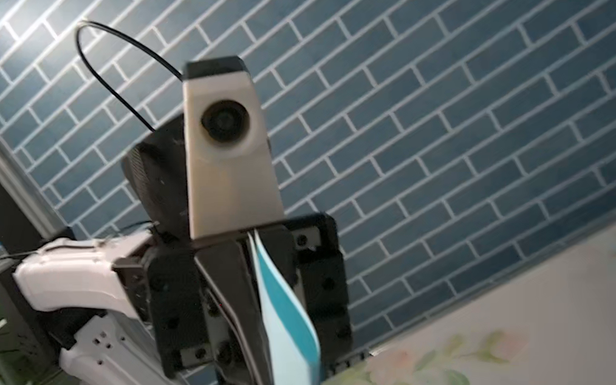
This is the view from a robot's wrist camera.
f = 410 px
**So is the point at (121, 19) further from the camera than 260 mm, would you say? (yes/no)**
Yes

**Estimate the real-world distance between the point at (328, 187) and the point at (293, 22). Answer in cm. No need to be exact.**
Best guess: 25 cm.

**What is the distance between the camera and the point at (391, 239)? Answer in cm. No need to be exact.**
The depth is 71 cm.

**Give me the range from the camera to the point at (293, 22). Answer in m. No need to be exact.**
About 0.61 m.

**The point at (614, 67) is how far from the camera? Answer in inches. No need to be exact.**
It's 25 in away.

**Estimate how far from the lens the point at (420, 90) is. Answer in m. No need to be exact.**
It's about 0.64 m away.

